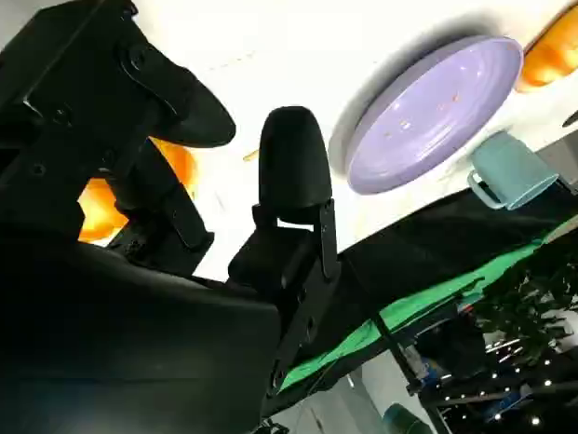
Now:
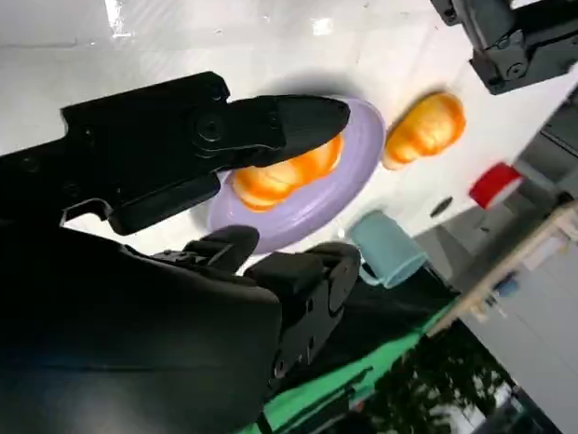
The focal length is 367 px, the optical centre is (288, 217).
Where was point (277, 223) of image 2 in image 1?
[402, 160]
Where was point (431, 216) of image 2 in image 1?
[562, 126]
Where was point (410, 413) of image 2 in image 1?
[519, 315]
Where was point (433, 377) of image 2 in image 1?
[547, 283]
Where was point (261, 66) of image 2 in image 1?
[399, 29]
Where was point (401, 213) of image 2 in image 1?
[527, 129]
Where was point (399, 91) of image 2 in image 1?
[542, 9]
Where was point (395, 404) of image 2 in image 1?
[501, 307]
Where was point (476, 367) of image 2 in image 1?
out of view
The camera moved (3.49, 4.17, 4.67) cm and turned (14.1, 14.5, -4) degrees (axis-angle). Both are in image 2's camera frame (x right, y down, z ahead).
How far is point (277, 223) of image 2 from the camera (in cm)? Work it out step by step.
Same point in image 1: (402, 160)
Lens distortion: small
Corrected for the turn = (402, 160) rotated by (-14.1, -14.5, 4) degrees = (305, 256)
Disparity in y = 256 - 223 = 33 px
Pixels from centre = 256 - 217 = 39 px
Depth = (focal length * move down - pixels from centre * move ahead) / disparity = (367 * 4.17 - 39 * 4.67) / 33 = (1530.39 - 182.13) / 33 = 1348.26 / 33 = 40.9 cm
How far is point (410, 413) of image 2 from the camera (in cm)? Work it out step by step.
Same point in image 1: (519, 315)
Lens distortion: small
Corrected for the turn = (519, 315) rotated by (-14.1, -14.5, 4) degrees = (411, 415)
Disparity in y = 415 - 413 = 2 px, too small to triangulate
Depth ≈ 368.3 cm
